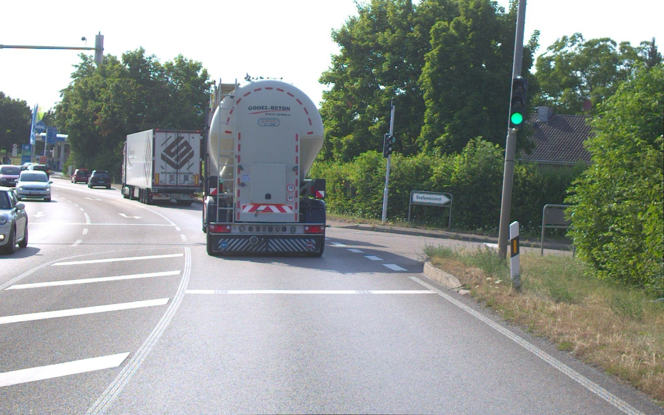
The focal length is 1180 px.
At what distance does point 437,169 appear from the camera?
148 ft

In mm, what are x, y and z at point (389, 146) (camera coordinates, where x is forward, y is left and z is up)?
(53899, -2730, 2573)

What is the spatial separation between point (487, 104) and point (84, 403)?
39.8 meters

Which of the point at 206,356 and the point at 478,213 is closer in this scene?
the point at 206,356

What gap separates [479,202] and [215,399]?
35.0 metres

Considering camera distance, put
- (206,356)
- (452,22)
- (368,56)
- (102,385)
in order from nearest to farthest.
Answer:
(102,385), (206,356), (452,22), (368,56)

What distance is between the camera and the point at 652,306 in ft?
50.5

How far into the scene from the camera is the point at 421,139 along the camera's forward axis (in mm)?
56097

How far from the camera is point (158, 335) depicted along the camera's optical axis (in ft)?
39.3

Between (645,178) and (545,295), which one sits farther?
(645,178)

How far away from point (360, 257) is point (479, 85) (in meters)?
23.7

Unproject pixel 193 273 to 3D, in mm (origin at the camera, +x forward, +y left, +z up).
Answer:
(20274, 2326, -1190)

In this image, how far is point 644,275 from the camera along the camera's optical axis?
17.7 meters

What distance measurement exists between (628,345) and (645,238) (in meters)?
7.71

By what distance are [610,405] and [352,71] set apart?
48513mm

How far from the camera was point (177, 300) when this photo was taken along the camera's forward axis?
51.1 ft

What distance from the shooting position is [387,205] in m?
45.6

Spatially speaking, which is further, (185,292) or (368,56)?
(368,56)

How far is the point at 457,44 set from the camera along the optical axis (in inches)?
1880

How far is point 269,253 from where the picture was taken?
83.5 feet

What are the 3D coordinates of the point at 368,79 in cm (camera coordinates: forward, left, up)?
(5566, -183, 579)

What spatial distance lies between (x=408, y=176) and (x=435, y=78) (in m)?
6.15

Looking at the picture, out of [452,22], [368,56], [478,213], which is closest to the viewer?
[478,213]
